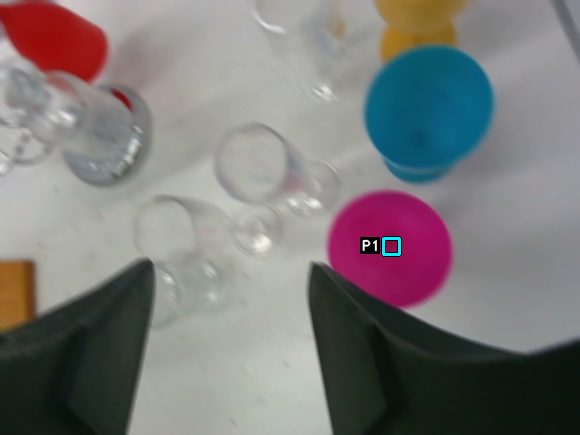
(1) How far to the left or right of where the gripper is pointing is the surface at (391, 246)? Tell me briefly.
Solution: Probably 11.3 centimetres right.
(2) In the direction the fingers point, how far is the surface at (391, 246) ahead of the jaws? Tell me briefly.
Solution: The surface at (391, 246): 8.2 centimetres.
